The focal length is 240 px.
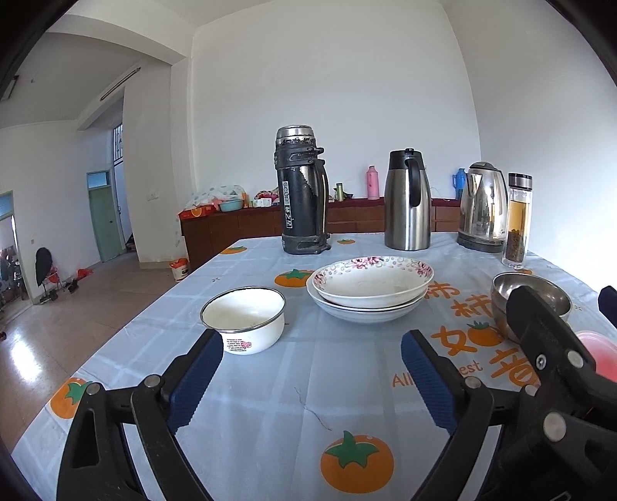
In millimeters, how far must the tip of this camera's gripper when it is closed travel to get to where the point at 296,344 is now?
150

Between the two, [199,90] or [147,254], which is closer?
[199,90]

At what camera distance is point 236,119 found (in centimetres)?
236.7

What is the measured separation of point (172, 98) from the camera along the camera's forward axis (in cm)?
226.9

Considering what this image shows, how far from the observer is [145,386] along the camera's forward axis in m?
0.06

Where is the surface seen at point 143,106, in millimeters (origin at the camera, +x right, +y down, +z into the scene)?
(-2604, -2479, 2347)

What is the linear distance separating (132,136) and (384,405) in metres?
4.36

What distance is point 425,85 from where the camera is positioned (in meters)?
1.88

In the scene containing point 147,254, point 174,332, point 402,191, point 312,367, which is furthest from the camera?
point 147,254

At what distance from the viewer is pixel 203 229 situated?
2432mm

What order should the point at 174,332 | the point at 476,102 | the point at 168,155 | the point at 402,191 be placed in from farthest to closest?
the point at 168,155, the point at 476,102, the point at 402,191, the point at 174,332

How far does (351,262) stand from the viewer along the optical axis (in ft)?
1.32

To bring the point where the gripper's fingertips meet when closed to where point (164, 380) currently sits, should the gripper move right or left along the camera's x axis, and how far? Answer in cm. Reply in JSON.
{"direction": "left", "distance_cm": 5.3}

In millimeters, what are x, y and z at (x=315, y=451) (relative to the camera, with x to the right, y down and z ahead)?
(3, 140, 138)

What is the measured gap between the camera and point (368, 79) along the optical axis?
199.0 cm

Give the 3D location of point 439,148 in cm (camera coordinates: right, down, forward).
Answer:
(142.6, -130.0, 213.3)

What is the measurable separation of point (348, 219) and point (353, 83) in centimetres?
160.7

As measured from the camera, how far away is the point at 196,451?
0.13 m

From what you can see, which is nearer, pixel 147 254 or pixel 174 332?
pixel 174 332

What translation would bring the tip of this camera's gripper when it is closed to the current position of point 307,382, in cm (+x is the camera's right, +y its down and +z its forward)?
(-0.3, 7.8, 7.8)

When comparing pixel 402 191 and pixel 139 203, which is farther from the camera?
pixel 139 203

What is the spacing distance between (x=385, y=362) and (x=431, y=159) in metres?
2.67

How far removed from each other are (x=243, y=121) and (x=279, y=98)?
514mm

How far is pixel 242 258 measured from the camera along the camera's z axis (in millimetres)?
604

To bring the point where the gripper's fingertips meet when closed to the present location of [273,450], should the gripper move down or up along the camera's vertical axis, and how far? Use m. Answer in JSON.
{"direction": "down", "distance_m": 0.107}

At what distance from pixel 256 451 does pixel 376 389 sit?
4.71 inches

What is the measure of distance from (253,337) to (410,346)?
17.1cm
